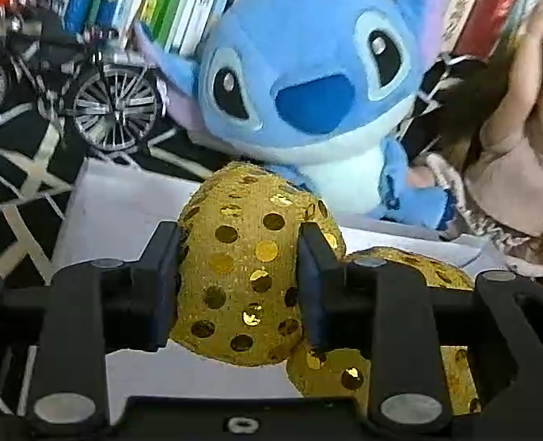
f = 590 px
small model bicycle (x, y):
(40, 87)
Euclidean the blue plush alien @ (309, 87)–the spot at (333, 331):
24.9 cm
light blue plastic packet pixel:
Not in this picture
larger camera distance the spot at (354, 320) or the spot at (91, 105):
The spot at (91, 105)
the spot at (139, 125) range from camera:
42.2 cm
